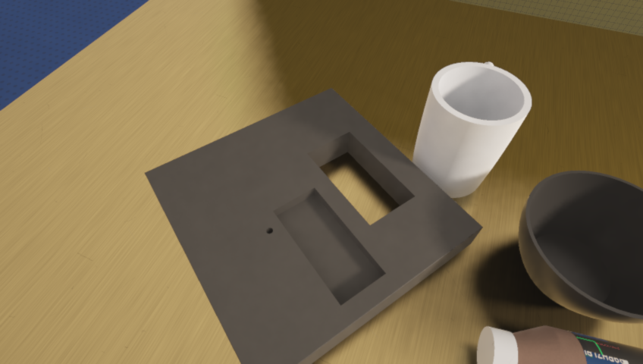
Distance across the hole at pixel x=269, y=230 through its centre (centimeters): 0.5cm
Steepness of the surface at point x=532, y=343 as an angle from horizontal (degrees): 35 degrees
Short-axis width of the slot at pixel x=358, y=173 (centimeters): 4.6cm
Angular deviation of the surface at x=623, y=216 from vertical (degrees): 21 degrees
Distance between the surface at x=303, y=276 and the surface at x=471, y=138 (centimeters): 15.3cm
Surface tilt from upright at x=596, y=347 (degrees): 61 degrees
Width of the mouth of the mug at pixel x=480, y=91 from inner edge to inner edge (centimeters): 6.1cm
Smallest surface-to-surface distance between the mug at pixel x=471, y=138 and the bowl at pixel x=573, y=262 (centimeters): 3.5cm
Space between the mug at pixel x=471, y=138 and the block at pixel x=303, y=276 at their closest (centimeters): 0.6cm
